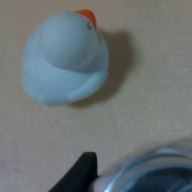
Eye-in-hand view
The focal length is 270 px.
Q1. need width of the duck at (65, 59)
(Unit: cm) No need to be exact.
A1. Just about 5 centimetres.

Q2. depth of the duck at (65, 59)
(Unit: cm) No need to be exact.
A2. 14 centimetres, roughly.

